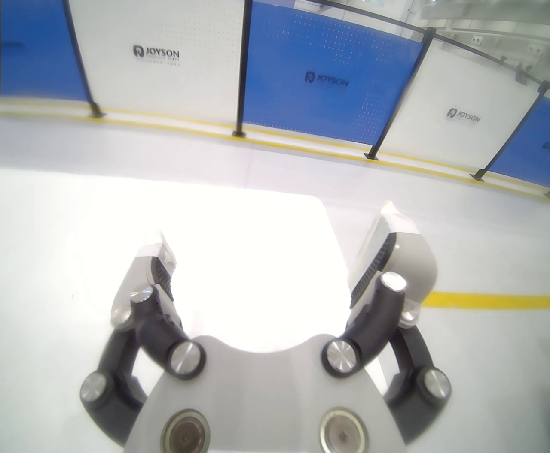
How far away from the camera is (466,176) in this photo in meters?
2.34

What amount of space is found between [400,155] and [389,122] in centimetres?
45.6

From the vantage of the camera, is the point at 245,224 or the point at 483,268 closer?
the point at 245,224

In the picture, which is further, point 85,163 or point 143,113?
point 143,113

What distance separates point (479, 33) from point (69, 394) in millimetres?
2823

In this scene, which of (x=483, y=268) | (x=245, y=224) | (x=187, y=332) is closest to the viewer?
(x=187, y=332)

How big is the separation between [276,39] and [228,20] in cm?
38.5

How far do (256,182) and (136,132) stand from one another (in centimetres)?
126.0

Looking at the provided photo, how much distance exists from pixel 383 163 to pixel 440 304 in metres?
1.51

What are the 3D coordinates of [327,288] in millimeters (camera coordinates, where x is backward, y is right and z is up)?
(-315, 79, -108)

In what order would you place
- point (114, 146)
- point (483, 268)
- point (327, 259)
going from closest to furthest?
point (327, 259) → point (483, 268) → point (114, 146)

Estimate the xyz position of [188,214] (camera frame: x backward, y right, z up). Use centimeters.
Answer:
(-37.9, -16.0, 0.7)

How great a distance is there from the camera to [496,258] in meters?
1.46

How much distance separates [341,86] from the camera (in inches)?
69.30

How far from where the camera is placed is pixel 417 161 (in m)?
2.27

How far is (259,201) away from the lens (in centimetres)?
43.6

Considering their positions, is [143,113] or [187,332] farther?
[143,113]

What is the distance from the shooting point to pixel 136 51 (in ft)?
5.26

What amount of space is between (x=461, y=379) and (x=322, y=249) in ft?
3.84

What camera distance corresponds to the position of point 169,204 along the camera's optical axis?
38.8cm

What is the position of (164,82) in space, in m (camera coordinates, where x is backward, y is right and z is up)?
(-1.770, -0.991, 1.214)

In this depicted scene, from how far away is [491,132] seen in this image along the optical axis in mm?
2004

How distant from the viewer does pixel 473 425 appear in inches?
29.84
